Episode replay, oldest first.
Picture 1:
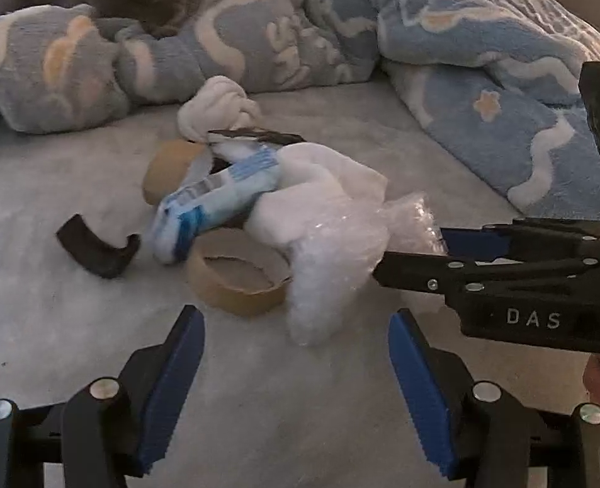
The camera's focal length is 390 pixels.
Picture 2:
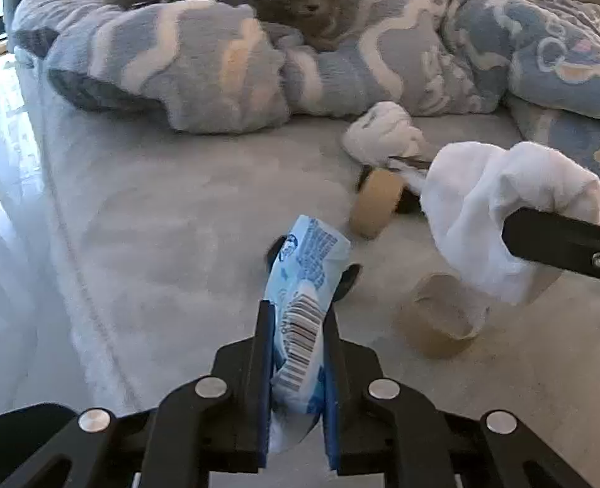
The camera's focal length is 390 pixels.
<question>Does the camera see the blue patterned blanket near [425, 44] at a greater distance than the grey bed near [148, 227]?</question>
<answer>Yes.</answer>
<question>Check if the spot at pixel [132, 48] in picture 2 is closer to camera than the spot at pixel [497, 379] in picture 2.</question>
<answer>No.</answer>
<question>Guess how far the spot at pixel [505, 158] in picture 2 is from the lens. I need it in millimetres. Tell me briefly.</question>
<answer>128 millimeters from the camera.</answer>
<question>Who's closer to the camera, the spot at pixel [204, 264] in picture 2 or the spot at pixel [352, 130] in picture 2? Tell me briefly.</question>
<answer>The spot at pixel [204, 264] in picture 2, it seems.</answer>
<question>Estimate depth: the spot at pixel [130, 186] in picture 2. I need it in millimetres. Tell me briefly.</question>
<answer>260 millimeters or so.</answer>
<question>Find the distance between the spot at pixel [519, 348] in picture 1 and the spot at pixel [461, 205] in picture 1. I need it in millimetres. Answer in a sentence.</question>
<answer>It comes to 134 millimeters.</answer>
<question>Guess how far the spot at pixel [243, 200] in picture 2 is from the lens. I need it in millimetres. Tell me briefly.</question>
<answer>Roughly 261 millimeters from the viewpoint.</answer>
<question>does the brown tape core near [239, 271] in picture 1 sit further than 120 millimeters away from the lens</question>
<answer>Yes.</answer>
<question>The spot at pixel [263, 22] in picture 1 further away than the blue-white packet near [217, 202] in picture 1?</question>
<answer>Yes.</answer>
